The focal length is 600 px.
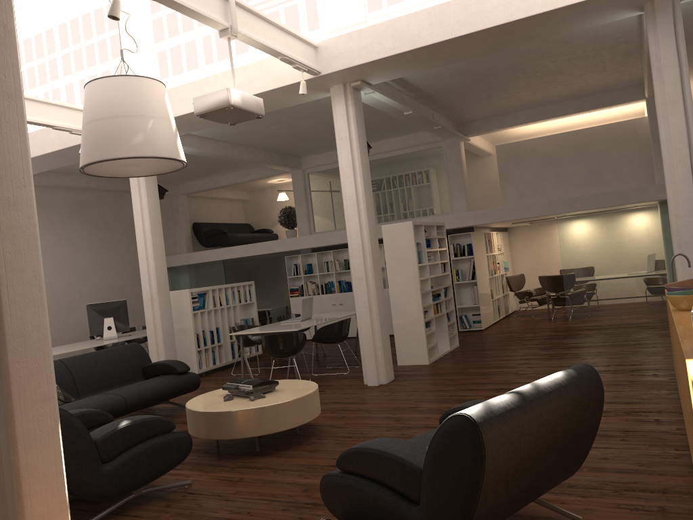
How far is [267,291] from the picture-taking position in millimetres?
23191

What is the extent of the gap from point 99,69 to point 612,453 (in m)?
12.3

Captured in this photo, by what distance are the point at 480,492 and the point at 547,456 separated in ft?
2.31

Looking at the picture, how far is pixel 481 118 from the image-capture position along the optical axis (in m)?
15.2

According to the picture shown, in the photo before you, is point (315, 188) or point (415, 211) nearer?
point (415, 211)

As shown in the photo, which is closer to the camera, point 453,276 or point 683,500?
point 683,500

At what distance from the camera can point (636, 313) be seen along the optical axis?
13.4m

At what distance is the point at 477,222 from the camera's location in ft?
47.7

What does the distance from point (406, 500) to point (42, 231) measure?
14699mm

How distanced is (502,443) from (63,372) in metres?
7.42

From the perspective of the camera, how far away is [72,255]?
16327 millimetres

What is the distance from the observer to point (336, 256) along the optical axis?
17.0 m

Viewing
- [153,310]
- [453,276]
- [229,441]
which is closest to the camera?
[229,441]

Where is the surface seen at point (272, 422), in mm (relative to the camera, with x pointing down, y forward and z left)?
(1799, 6661, 823)

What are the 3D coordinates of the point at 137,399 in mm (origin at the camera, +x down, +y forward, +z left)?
(1981, 8508, 2969)

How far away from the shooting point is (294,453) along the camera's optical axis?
667 cm

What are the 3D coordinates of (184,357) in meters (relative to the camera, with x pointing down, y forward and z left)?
(2.08, 12.82, 3.46)

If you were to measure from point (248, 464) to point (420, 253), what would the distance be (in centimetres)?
631

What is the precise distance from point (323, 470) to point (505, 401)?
307 cm

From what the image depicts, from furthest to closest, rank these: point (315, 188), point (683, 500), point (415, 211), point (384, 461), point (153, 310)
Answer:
1. point (315, 188)
2. point (415, 211)
3. point (153, 310)
4. point (683, 500)
5. point (384, 461)

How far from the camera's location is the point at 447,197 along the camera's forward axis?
1594 centimetres

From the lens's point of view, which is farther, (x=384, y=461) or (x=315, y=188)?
(x=315, y=188)

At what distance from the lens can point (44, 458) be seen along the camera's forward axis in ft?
14.3
